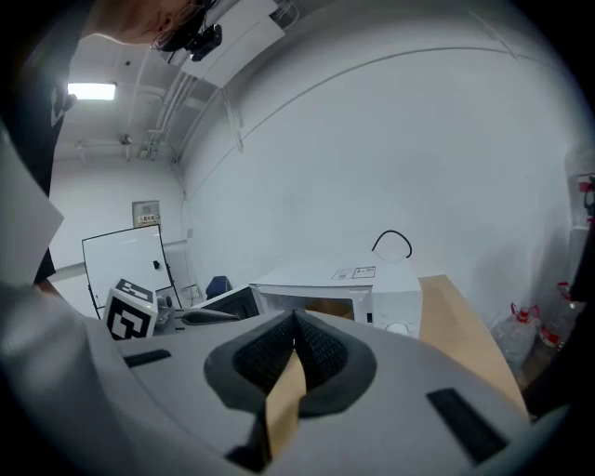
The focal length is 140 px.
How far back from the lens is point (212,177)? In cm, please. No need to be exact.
145 cm
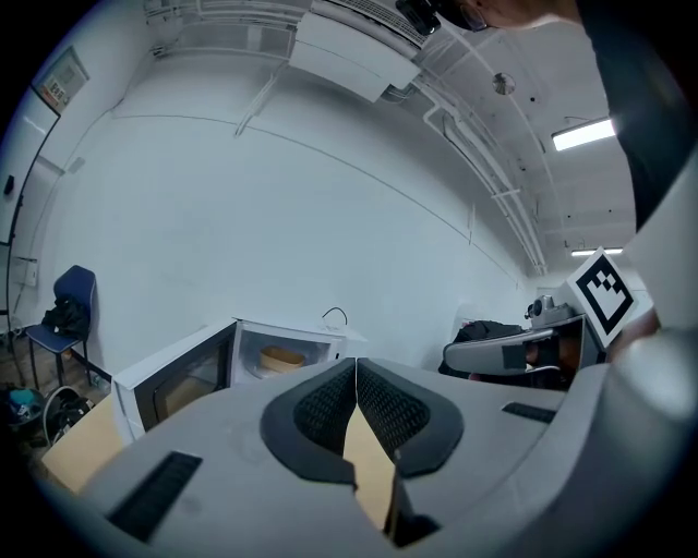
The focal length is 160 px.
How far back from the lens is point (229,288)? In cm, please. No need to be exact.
82 cm
